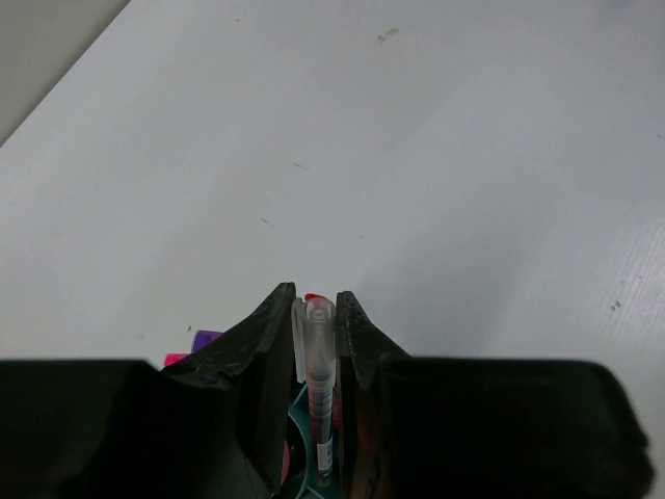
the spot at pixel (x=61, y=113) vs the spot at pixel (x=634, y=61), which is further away the spot at pixel (x=61, y=113)
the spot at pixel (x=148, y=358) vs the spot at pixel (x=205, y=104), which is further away the spot at pixel (x=205, y=104)
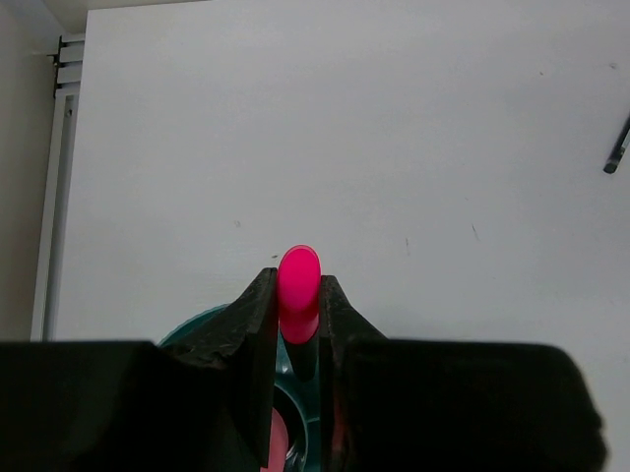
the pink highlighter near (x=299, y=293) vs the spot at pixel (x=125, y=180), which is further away the spot at pixel (x=125, y=180)
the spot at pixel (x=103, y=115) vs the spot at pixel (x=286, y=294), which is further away the spot at pixel (x=103, y=115)
